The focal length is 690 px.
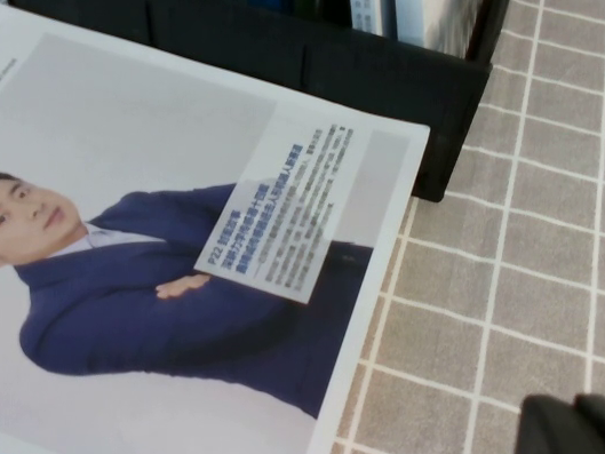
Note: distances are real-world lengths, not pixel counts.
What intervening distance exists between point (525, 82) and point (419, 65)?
163 millimetres

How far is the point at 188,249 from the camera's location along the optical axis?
0.293 meters

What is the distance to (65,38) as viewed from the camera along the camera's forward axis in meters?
0.354

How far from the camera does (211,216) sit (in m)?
0.304

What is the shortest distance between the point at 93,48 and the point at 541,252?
0.252 meters

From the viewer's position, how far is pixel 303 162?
32.7 cm

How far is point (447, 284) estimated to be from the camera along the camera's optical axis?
350 millimetres

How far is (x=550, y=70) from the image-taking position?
1.510ft

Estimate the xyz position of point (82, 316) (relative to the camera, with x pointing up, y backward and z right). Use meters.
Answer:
(-0.035, -0.269, -0.086)

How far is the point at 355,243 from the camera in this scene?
30.4cm

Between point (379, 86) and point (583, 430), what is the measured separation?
0.251 metres

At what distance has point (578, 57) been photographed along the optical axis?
0.471m

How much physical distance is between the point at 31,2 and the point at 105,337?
19.7 cm

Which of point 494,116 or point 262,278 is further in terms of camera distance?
point 494,116

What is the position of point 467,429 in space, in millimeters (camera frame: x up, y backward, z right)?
(-89, -303, 72)

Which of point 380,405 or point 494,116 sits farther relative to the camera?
point 494,116

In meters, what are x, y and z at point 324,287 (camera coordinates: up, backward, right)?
(-0.025, -0.289, 0.009)

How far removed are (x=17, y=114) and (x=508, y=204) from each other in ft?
0.839

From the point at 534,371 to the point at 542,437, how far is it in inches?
9.31

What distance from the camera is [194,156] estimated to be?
321mm
